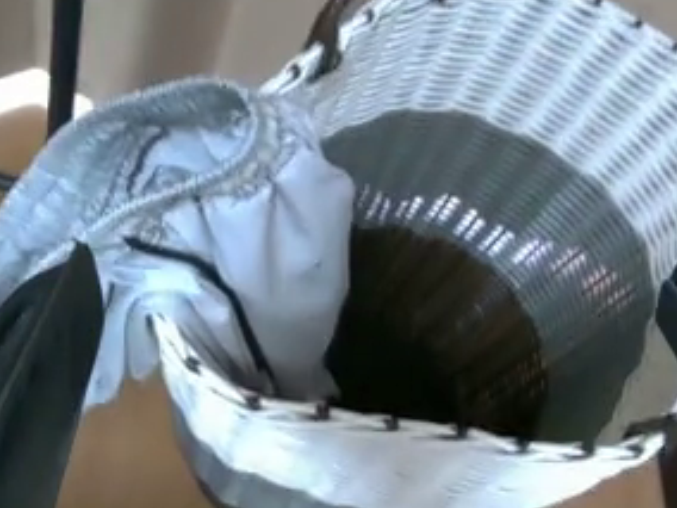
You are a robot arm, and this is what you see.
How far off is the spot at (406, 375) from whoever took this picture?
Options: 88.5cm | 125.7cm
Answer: 88.5cm
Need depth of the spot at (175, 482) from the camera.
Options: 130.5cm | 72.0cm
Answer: 72.0cm
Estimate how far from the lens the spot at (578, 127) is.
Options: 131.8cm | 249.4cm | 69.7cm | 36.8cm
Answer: 69.7cm
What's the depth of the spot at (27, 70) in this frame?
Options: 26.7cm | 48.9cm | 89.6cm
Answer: 89.6cm
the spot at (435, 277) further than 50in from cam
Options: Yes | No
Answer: No
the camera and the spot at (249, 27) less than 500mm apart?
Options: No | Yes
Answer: No
